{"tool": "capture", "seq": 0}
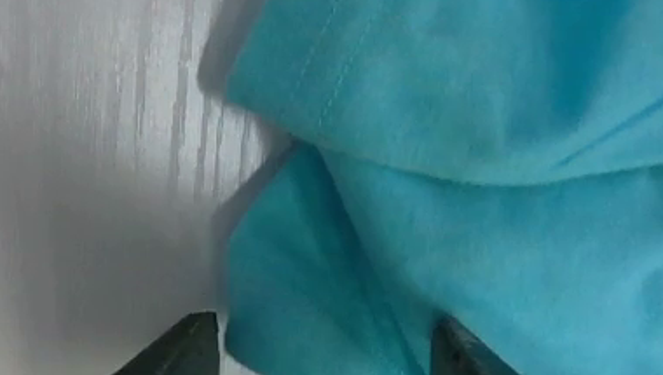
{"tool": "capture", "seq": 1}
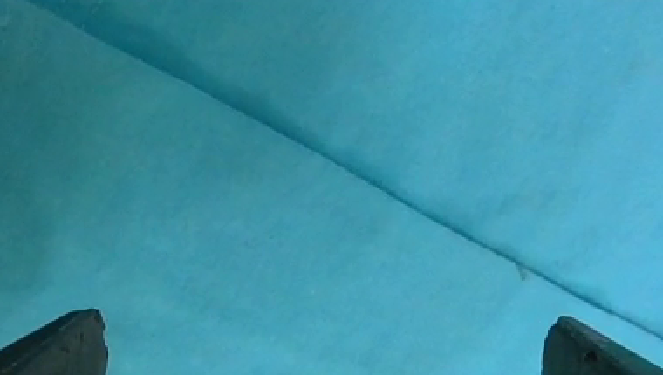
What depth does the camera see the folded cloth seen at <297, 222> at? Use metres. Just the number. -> 0.194
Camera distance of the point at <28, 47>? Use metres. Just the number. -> 0.147
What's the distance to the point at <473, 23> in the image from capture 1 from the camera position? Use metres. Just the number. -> 0.202
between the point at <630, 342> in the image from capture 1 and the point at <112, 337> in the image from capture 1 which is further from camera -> point at <630, 342> in the image from capture 1
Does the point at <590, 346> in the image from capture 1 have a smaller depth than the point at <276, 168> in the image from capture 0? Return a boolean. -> true
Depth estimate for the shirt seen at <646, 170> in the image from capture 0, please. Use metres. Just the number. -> 0.162
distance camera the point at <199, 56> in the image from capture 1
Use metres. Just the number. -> 0.166
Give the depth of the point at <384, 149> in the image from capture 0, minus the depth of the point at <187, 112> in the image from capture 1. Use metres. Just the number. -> -0.028
